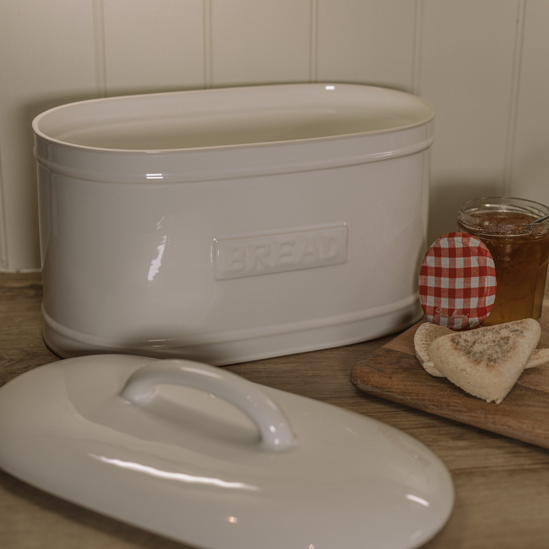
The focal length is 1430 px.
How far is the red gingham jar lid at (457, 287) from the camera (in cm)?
122.1
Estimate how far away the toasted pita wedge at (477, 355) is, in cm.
114.1
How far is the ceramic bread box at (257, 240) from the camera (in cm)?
117.9
